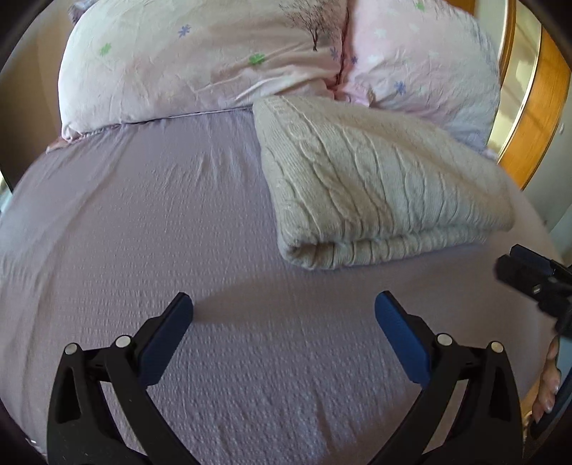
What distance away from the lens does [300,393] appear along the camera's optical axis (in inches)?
3.65

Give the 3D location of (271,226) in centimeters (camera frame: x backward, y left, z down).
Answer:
(-15.9, 0.9, -0.7)

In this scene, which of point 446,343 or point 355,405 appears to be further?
point 355,405

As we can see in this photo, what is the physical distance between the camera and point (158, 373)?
0.06 m

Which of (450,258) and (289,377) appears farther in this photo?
(450,258)

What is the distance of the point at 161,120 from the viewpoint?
279 mm

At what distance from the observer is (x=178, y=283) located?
0.13 m

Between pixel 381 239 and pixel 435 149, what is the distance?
11.9cm

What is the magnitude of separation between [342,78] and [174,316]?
413mm

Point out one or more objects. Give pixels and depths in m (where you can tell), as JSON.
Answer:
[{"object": "cream cable-knit sweater", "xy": [379, 190]}, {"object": "lilac bed sheet", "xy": [161, 222], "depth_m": 0.155}]

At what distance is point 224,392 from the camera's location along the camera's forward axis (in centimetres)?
9.0

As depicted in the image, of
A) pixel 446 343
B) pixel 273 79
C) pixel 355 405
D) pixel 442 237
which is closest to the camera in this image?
pixel 446 343

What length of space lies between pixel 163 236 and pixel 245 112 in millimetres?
235

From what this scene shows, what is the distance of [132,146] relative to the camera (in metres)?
0.23

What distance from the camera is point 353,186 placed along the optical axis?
0.13m

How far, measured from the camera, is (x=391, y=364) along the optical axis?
0.10 m

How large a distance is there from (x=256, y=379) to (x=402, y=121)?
253mm

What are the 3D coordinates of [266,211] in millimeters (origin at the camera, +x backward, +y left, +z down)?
(-169, 14, -20)
